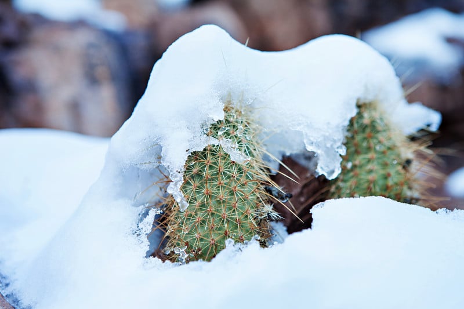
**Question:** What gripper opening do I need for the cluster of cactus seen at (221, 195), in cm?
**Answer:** around 6.0 cm

